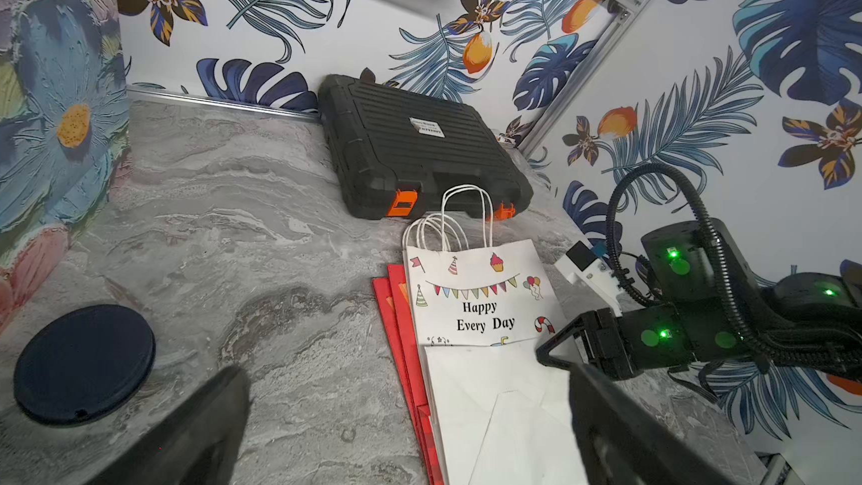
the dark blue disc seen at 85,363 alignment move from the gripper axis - left 24.2 cm; down 13.0 cm
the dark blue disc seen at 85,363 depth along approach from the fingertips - 10.8 cm
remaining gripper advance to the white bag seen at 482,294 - 29.5 cm
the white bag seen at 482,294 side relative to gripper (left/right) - right
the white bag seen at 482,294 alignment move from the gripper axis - right 10.0 cm; down 23.5 cm
